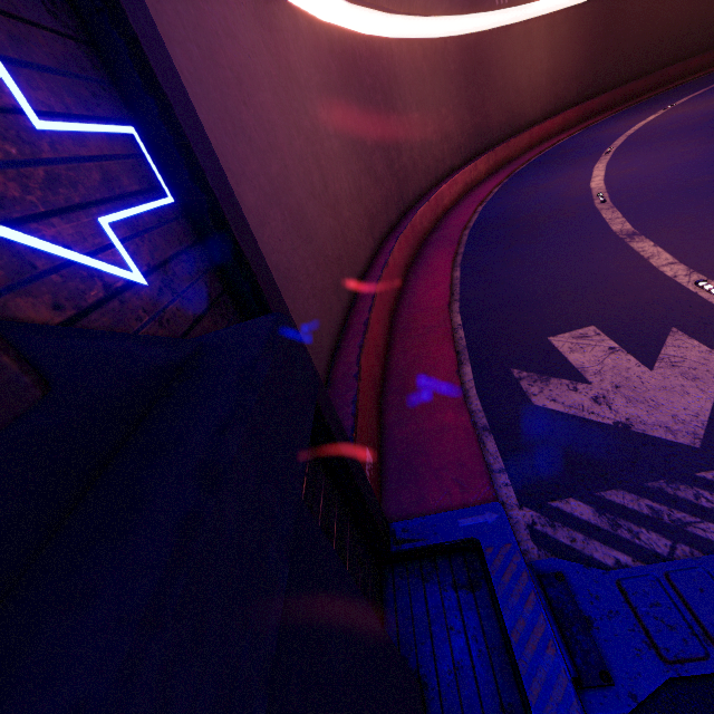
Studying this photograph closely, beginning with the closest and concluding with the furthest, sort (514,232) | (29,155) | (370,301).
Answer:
(29,155) < (370,301) < (514,232)

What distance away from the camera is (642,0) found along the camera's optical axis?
28.2 m

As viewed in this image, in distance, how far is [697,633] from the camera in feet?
10.6

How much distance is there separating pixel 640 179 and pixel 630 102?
961 inches

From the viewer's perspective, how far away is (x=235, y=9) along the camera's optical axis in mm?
5746

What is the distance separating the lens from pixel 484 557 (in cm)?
400

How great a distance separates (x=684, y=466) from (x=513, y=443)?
6.62 feet

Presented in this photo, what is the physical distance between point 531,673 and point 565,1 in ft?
128

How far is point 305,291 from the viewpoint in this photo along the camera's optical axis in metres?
6.23

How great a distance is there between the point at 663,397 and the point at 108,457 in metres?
7.02

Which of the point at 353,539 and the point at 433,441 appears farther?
the point at 433,441

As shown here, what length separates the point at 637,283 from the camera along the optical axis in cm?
816

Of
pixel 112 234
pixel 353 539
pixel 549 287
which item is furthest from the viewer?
pixel 549 287

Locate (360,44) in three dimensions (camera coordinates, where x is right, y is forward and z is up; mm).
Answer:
(136, 12422, 10889)

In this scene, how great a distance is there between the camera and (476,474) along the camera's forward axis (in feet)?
17.2

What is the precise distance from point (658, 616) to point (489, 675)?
172cm

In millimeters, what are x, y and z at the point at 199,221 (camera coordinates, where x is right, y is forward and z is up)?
(-1055, 2387, 906)

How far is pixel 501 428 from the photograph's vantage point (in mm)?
5977

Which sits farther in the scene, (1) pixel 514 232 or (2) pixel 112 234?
(1) pixel 514 232

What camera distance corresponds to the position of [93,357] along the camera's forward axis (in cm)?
112

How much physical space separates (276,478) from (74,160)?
164cm

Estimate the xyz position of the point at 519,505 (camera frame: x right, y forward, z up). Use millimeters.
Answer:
(2183, 4801, -2003)

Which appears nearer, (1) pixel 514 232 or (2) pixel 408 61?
(1) pixel 514 232
